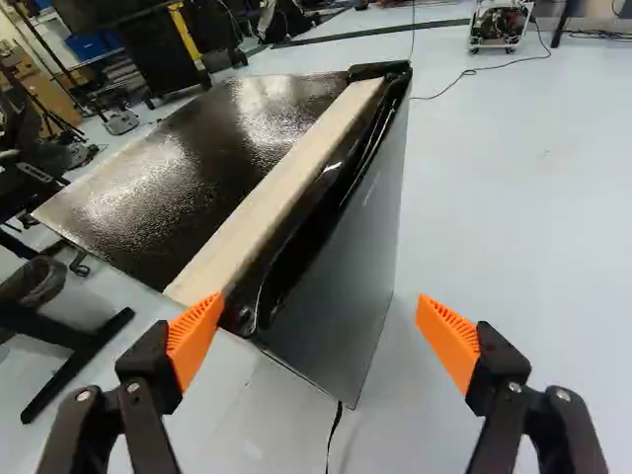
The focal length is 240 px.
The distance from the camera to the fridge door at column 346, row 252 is 286 millimetres.
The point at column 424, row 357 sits 814 millimetres from the camera.
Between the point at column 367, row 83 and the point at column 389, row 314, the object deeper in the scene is the point at column 389, row 314.
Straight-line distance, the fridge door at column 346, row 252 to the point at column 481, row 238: 1038 millimetres.
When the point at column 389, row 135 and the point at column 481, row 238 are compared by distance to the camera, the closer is the point at column 389, row 135.
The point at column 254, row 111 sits 388 millimetres from the camera.
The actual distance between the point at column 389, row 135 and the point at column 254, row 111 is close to 228 millimetres.
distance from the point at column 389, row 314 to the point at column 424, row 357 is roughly 186 millimetres
